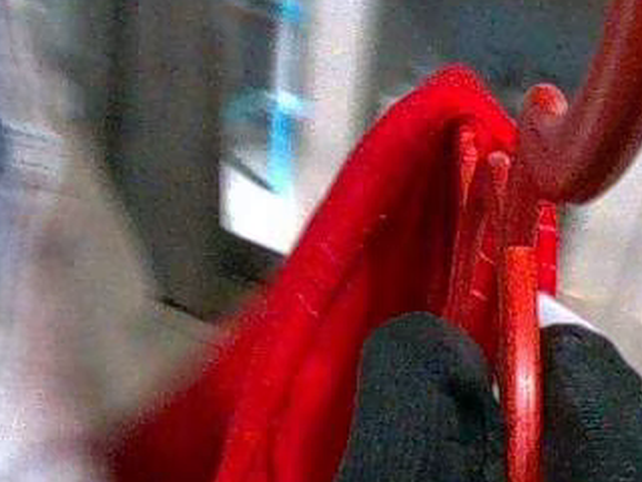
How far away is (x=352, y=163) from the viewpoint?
16.4 cm

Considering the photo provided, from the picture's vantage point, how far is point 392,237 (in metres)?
0.16

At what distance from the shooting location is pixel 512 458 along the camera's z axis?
7.1 cm

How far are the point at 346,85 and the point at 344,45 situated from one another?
0.04 meters

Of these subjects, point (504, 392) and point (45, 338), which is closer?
point (504, 392)

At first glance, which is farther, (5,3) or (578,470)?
(5,3)

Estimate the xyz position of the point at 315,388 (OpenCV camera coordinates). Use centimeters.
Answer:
(-0.1, 3.0, 16.3)

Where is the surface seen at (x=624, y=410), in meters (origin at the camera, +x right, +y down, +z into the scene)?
(0.028, 0.016, 0.070)

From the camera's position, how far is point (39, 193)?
230 mm

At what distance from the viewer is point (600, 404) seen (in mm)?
70

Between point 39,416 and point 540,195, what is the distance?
0.17 metres

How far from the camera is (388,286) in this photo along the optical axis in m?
0.16

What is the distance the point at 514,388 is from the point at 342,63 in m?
0.73

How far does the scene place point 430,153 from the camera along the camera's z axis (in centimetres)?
15.5

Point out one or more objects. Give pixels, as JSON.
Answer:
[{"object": "red plastic hanger", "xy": [638, 21]}]

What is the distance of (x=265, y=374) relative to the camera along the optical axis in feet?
0.55

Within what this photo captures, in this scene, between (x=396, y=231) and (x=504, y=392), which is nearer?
(x=504, y=392)
